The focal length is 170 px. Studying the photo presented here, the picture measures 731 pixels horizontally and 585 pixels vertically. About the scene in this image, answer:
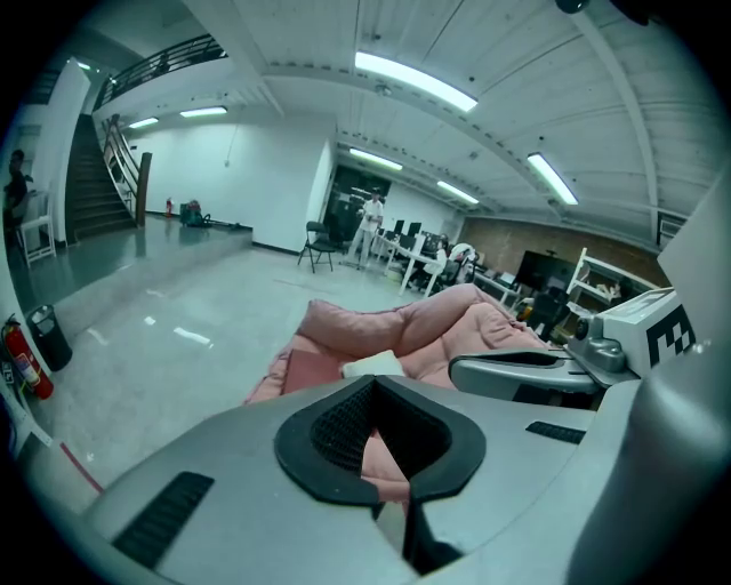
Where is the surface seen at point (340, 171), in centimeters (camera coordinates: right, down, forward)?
(-82.7, -352.0, 439.1)

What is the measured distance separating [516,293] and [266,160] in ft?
19.016

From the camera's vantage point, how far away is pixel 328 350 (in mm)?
658

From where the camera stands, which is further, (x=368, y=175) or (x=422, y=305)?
(x=368, y=175)

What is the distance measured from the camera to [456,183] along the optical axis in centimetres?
375.1

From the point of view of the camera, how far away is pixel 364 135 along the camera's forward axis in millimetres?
2876

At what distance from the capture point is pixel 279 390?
0.455 meters

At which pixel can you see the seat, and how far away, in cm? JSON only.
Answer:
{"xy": [394, 327], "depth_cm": 66.7}

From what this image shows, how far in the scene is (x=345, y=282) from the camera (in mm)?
2672

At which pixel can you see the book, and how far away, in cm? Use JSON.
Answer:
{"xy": [310, 371], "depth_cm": 50.8}

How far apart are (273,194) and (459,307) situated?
3.533m

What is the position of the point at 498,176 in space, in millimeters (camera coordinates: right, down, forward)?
(2696, -2437, 2703)

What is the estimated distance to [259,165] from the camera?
7.993ft

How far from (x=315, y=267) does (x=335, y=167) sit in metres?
3.488

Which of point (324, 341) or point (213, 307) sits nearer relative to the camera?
point (324, 341)

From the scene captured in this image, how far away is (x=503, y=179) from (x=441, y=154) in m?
1.435

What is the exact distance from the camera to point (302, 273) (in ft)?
8.178

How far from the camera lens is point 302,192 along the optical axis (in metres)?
2.820

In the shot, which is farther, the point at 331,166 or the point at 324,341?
the point at 331,166
